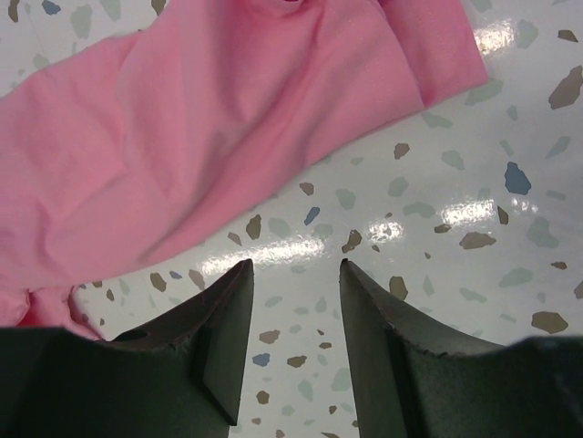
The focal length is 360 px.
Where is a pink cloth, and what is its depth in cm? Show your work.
Position in the image: (144, 140)
Opposite edges: (145, 31), (256, 204)
Span in pixels = √((256 - 145)² + (204 - 31)²) = 206 px
Real span ≈ 13.5 cm
Distance = focal length · real span / span in pixels = 360 · 13.5 / 206 = 23.6 cm
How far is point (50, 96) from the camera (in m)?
0.284
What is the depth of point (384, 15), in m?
0.183
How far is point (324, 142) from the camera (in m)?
0.223
